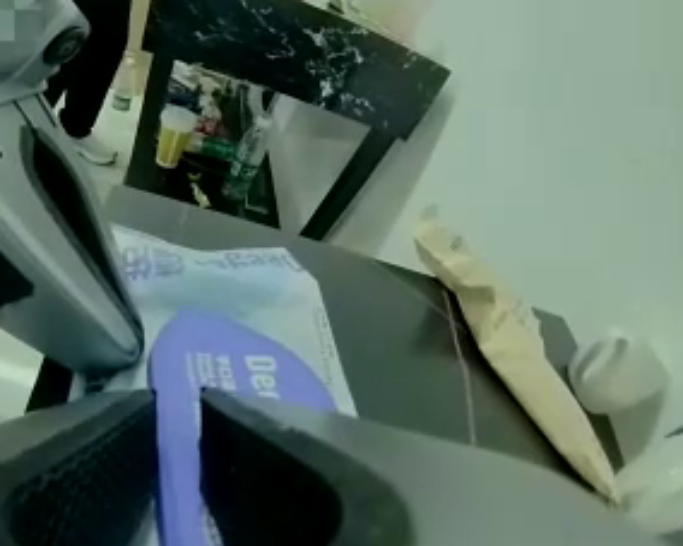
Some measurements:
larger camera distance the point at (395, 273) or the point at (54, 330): The point at (395, 273)
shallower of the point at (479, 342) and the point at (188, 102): The point at (479, 342)
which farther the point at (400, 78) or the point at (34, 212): The point at (400, 78)
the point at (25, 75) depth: 7 cm
